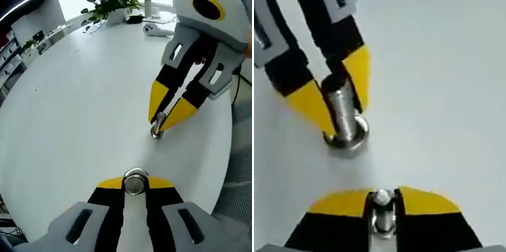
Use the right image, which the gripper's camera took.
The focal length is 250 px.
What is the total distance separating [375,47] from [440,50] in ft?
0.266

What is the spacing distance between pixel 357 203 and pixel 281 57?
86mm

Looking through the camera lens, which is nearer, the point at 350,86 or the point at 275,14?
the point at 275,14

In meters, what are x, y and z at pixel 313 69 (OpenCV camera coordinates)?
(-0.076, -0.062, 0.272)

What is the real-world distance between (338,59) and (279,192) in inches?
4.40

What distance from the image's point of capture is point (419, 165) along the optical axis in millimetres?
194

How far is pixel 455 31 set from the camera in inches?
12.66

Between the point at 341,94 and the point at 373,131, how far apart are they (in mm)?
67

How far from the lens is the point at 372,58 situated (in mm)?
284

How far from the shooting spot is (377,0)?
1.288 ft

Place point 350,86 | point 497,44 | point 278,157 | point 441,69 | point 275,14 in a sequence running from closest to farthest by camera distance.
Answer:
point 275,14
point 350,86
point 278,157
point 441,69
point 497,44

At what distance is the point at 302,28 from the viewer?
13.24 inches

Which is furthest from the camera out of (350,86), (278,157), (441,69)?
(441,69)

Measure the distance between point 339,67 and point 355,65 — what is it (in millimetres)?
11

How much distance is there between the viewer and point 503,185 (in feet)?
0.584

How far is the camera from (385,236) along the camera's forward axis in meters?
0.156

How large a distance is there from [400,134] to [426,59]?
0.113m

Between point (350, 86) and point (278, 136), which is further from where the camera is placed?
point (278, 136)

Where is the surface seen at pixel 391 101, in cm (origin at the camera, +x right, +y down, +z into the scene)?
(1.1, -2.3, 23.9)

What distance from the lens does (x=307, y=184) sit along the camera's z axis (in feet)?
0.605

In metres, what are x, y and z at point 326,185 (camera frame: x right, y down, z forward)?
(-0.040, 0.046, 0.184)

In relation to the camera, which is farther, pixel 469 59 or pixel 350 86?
pixel 469 59

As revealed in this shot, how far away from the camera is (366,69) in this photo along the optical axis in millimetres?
170
